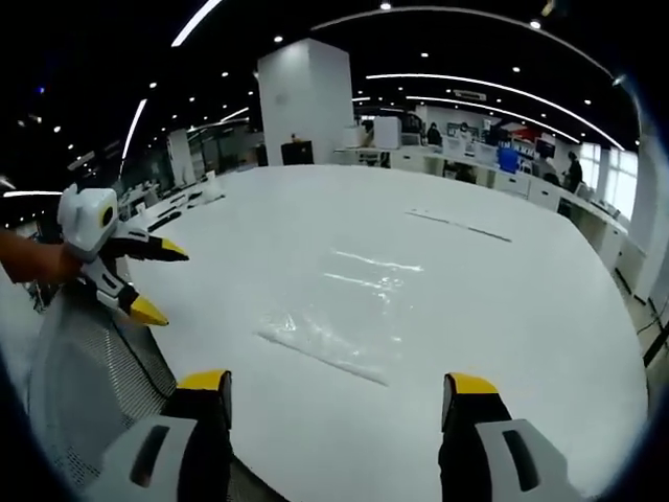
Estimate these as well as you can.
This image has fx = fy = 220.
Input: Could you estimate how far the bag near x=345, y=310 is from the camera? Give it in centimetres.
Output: ~27.7 cm
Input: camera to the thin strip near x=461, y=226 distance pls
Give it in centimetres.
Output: ~47.2 cm
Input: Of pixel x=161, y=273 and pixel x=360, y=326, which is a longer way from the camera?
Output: Pixel x=161, y=273
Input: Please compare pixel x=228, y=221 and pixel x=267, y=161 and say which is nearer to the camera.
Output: Pixel x=228, y=221
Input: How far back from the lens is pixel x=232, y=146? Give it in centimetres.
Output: ~464.2 cm
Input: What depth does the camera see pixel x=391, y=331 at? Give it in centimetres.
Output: ~24.5 cm
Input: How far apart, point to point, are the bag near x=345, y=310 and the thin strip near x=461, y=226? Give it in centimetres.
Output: ~38.6 cm
